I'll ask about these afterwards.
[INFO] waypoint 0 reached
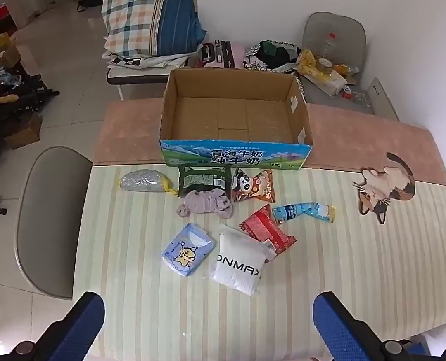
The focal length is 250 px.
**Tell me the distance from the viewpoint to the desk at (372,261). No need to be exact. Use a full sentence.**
The desk at (372,261) has a depth from the camera of 49 centimetres.

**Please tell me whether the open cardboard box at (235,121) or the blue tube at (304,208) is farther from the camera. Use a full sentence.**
Comparing the open cardboard box at (235,121) with the blue tube at (304,208), the object at greater depth is the open cardboard box.

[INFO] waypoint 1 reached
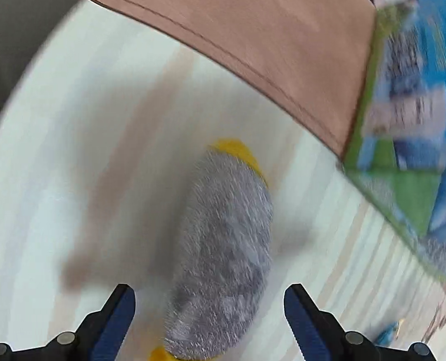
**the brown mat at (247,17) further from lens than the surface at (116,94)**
Yep.

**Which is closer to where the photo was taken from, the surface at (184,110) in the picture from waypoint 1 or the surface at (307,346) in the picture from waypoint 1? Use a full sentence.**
Checking the surface at (184,110) in the picture from waypoint 1 against the surface at (307,346) in the picture from waypoint 1, the one with less depth is the surface at (307,346) in the picture from waypoint 1.

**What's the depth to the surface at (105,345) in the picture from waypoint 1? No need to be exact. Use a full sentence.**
The surface at (105,345) in the picture from waypoint 1 sits 6 centimetres from the camera.

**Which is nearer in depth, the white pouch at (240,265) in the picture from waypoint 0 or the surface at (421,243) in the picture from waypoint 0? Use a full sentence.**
Between the white pouch at (240,265) in the picture from waypoint 0 and the surface at (421,243) in the picture from waypoint 0, the lens is nearest to the white pouch at (240,265) in the picture from waypoint 0.

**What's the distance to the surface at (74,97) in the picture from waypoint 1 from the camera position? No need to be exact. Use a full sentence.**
The camera sees the surface at (74,97) in the picture from waypoint 1 at a depth of 10 centimetres.

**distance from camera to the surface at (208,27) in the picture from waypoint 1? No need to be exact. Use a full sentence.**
Measured from the camera, the surface at (208,27) in the picture from waypoint 1 is 13 centimetres away.

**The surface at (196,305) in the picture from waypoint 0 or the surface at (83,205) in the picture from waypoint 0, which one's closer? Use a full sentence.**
Looking at the surface at (83,205) in the picture from waypoint 0 and the surface at (196,305) in the picture from waypoint 0, the camera sits closer to the surface at (196,305) in the picture from waypoint 0.

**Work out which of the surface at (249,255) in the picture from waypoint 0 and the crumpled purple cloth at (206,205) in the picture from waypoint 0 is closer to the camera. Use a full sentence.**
Between the surface at (249,255) in the picture from waypoint 0 and the crumpled purple cloth at (206,205) in the picture from waypoint 0, the one more in the foreground is the surface at (249,255) in the picture from waypoint 0.

